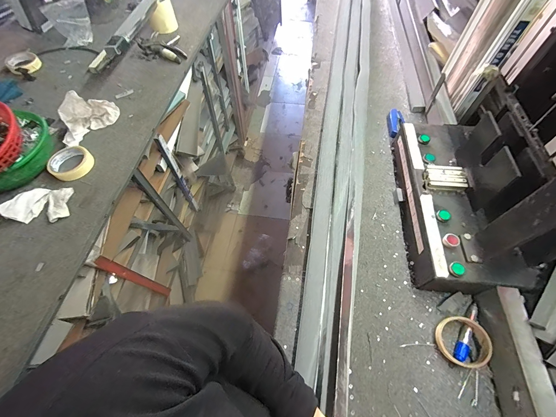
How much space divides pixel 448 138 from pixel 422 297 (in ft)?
1.42

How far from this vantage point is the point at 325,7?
129.3 centimetres

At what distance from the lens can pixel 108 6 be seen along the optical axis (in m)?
1.04

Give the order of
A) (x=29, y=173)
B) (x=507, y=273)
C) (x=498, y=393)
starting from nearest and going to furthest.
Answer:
1. (x=498, y=393)
2. (x=507, y=273)
3. (x=29, y=173)

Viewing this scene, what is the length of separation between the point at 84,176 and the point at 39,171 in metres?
0.09

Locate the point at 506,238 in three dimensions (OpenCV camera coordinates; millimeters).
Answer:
(403, 52, 442)

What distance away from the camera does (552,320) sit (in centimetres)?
43.5

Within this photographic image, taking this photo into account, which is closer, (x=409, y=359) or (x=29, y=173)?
(x=409, y=359)

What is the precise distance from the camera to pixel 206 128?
4.172ft

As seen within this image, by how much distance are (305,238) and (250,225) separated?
112.6cm

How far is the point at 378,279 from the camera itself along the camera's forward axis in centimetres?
57.8

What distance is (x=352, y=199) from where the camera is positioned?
648 mm

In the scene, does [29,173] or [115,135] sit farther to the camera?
[115,135]

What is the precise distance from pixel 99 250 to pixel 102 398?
1.955 ft

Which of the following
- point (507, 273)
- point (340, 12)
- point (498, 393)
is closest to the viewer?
point (498, 393)

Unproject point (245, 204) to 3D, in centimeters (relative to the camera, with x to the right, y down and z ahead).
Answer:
(-23.7, -2.9, 181.5)

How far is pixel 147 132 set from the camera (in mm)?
699

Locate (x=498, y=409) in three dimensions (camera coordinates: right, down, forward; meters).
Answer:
(0.392, 0.358, 0.445)

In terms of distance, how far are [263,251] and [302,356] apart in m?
1.14

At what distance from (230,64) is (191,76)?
1.533ft

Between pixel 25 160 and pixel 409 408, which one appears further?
pixel 25 160

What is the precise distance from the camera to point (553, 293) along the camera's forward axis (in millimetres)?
444

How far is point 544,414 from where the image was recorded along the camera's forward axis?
38.7cm
